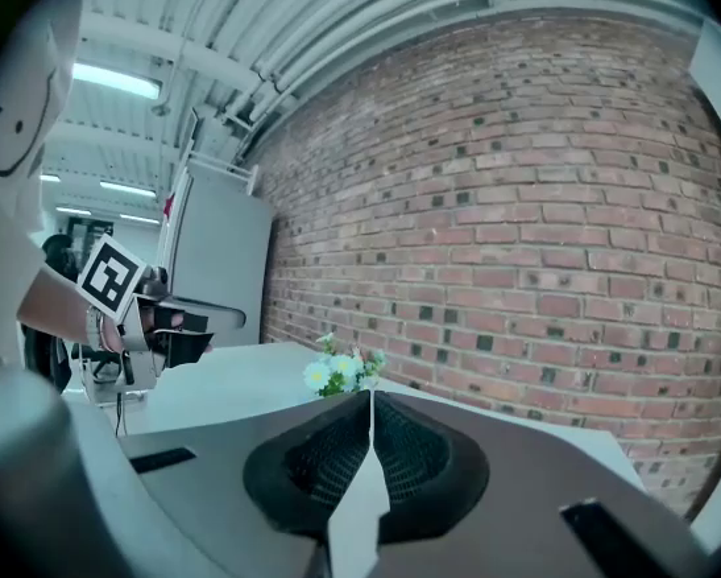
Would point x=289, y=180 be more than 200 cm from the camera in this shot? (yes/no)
No
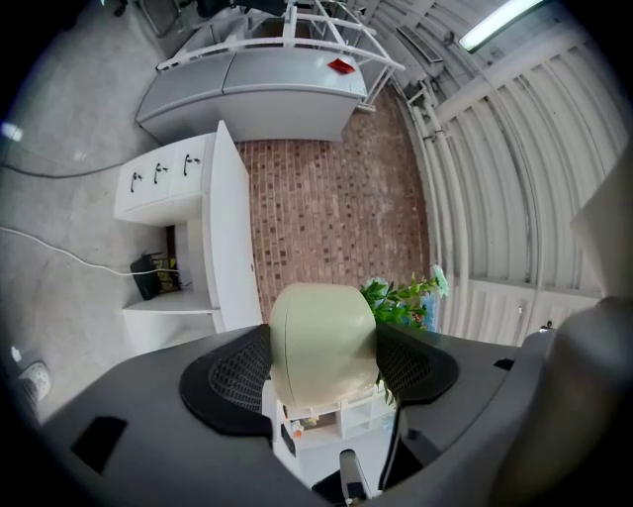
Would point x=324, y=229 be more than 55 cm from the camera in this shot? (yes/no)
Yes
